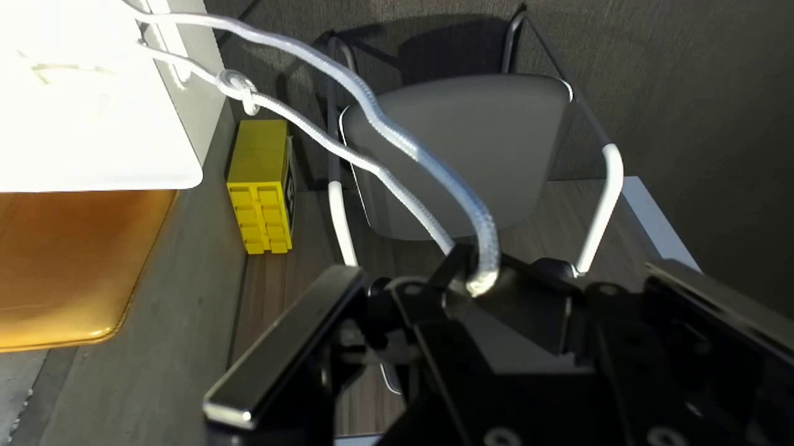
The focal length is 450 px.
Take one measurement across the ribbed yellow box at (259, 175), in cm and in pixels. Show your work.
Real size ≈ 42.5 cm
Edge pixels: (257, 120), (262, 253)
Apparent size = √((262 - 257)² + (253 - 120)²) = 133 px
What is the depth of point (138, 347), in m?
0.764
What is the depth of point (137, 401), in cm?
75.4
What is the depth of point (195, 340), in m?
1.008
